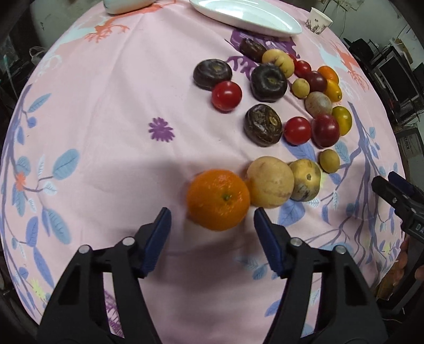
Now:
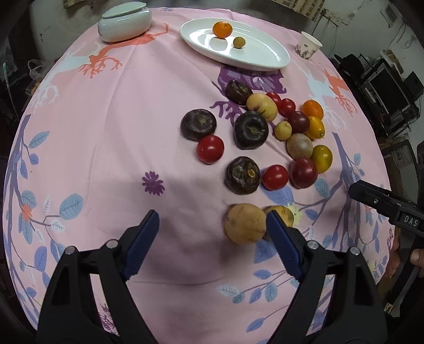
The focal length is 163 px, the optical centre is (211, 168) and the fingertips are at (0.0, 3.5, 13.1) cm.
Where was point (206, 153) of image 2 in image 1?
[223, 97]
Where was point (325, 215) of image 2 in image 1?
[347, 182]
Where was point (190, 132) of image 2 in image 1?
[204, 78]
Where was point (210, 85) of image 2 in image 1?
[223, 42]
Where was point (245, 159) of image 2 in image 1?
[265, 106]
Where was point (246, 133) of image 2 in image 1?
[264, 83]
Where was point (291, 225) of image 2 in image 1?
[318, 184]
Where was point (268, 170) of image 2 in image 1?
[289, 122]
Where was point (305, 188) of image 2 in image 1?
[327, 147]
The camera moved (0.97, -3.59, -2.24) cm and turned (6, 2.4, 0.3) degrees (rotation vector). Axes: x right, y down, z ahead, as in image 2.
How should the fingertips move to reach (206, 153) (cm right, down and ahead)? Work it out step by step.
Match in image 1: (223, 97)
Lens distortion: too large to triangulate
Depth ≈ 17.2 cm
Right of the camera = (x - centre x) · depth / focal length = (206 - 211) · 17.2 / 163 = -0.5 cm
Down from the camera = (y - centre y) · depth / focal length = (153 - 168) · 17.2 / 163 = -1.6 cm
From the fingertips = (right, down, depth) - fingertips = (-0.5, -1.6, 17.2) - (0.0, 3.5, 13.1) = (-0.5, -5.1, 4.1) cm
If I closed now, would that point be between the fingertips? no
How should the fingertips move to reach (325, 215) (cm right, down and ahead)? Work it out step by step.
Match in image 1: (347, 182)
Lens distortion: too large to triangulate
Depth ≈ 19.6 cm
Right of the camera ≈ 17.3 cm
Down from the camera ≈ 7.2 cm
From the fingertips = (right, down, depth) - fingertips = (17.3, 7.2, 19.6) - (0.0, 3.5, 13.1) = (17.3, 3.7, 6.5) cm
If I closed now, would that point be between the fingertips? no
